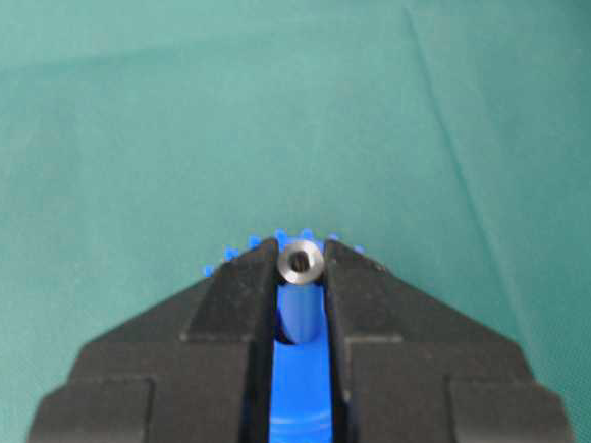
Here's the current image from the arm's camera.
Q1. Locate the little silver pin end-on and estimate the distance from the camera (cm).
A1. (302, 260), 16.2cm

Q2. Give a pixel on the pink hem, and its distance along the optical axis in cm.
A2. There isn't a pink hem in this view.

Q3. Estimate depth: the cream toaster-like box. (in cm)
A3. I don't see a cream toaster-like box.

